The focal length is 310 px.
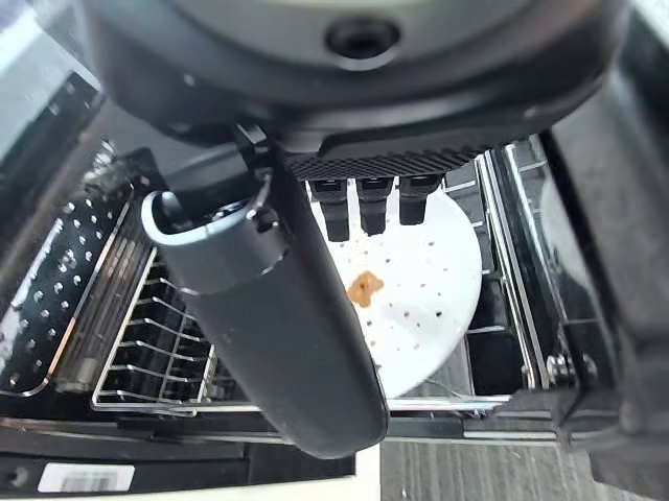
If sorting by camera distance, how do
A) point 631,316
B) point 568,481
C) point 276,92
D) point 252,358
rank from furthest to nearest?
1. point 568,481
2. point 631,316
3. point 252,358
4. point 276,92

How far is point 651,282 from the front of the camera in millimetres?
95

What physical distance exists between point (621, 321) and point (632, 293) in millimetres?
11

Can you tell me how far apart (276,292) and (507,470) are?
653mm

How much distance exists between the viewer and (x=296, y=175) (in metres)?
0.071

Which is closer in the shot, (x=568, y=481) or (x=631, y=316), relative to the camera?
(x=631, y=316)

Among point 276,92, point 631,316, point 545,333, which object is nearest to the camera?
point 276,92

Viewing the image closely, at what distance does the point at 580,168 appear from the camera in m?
0.100

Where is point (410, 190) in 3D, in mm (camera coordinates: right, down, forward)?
(35, -32, 141)

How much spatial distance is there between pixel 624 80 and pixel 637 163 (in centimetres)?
2.3

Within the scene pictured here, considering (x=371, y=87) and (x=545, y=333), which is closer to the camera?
(x=371, y=87)

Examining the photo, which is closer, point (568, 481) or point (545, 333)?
point (545, 333)

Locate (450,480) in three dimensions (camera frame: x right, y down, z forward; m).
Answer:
(0.205, 0.386, 0.553)

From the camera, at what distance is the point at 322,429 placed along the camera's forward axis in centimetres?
8.9

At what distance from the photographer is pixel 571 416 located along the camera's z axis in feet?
0.493

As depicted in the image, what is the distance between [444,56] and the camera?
0.043 m

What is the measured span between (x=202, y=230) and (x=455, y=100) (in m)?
0.045

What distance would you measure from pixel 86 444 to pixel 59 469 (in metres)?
0.024

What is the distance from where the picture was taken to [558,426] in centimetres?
15.9

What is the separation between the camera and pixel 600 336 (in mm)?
136

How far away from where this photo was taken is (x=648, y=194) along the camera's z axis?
89mm

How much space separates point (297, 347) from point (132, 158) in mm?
47

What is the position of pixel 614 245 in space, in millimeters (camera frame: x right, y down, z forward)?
(90, -5, 100)
